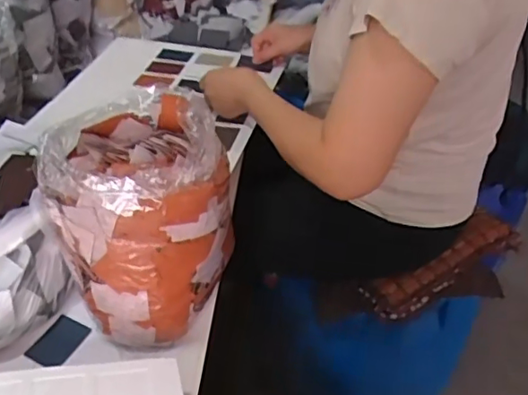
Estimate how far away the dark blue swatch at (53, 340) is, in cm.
66.9
